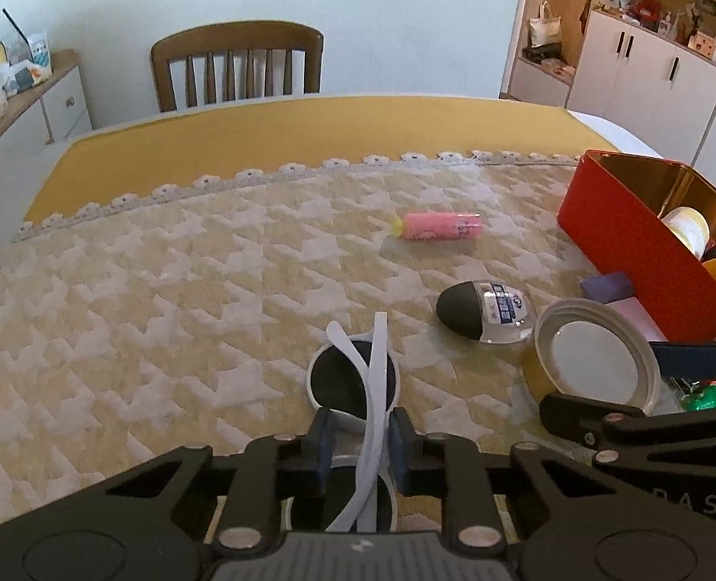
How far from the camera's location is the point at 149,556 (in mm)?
47

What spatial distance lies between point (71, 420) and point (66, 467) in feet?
0.084

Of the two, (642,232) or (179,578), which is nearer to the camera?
(179,578)

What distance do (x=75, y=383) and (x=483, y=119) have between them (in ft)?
1.555

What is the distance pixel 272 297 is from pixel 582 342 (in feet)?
0.549

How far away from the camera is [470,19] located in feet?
3.402

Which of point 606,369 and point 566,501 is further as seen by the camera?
point 606,369

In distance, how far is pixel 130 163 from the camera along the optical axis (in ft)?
1.088

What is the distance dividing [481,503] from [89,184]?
389mm

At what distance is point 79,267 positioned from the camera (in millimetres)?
232

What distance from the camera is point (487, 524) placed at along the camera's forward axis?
0.197 ft

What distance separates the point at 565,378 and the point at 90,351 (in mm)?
244

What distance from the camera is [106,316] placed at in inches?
8.03

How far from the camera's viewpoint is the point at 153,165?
32.7 cm

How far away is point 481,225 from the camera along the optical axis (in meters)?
0.266

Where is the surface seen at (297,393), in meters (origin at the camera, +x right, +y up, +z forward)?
(-0.028, -0.047, 0.180)

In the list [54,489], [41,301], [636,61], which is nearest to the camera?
[54,489]

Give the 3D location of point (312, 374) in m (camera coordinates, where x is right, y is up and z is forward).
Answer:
(-0.021, -0.038, 0.183)

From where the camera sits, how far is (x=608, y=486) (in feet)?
0.216

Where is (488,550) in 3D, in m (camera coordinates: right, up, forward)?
(0.021, -0.041, 0.053)

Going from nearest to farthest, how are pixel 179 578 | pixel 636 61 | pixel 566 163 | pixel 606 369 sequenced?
pixel 179 578, pixel 606 369, pixel 566 163, pixel 636 61

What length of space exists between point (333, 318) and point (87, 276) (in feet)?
0.550

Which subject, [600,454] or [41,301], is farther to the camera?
[41,301]
